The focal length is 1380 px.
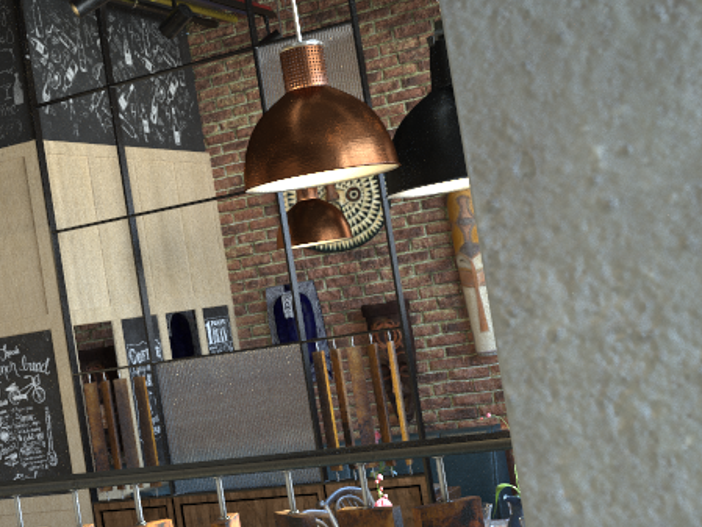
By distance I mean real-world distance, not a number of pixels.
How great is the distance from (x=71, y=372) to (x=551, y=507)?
17.6ft

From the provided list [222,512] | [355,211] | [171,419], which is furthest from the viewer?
[355,211]

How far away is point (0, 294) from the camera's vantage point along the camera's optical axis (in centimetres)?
635

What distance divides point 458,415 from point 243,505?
1.82 meters

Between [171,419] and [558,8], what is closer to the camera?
[558,8]

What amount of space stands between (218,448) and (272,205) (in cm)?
211

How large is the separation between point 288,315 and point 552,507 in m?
6.61

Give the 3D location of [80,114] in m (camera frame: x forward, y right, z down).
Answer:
(6.68, -1.32, -0.73)

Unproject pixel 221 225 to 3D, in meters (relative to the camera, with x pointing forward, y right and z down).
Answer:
(7.89, -0.74, -0.22)

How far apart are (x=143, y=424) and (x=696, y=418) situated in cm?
526

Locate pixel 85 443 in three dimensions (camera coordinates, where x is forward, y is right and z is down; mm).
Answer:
(6205, -1207, 825)

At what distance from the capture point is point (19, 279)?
6306 millimetres

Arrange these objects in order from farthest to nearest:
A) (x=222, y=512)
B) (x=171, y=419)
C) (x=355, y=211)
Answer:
1. (x=355, y=211)
2. (x=171, y=419)
3. (x=222, y=512)

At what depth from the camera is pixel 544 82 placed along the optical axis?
1.03 m

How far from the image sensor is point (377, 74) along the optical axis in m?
7.52

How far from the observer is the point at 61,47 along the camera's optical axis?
662 centimetres

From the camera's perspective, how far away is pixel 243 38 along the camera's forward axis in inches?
307

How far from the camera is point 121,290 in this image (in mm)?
6756

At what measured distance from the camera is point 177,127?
7.62 meters

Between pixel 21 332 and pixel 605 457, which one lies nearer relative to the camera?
pixel 605 457

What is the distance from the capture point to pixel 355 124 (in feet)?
10.3

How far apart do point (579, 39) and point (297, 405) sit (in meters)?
4.89
